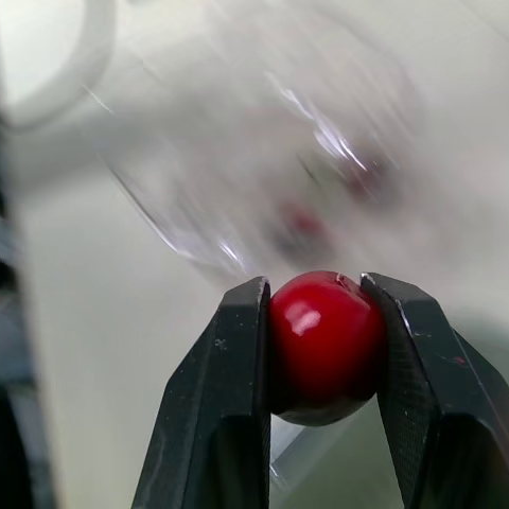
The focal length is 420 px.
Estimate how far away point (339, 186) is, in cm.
26.7
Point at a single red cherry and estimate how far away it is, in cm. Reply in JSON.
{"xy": [327, 345], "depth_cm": 7.4}
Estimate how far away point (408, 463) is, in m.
0.066
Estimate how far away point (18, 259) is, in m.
0.304
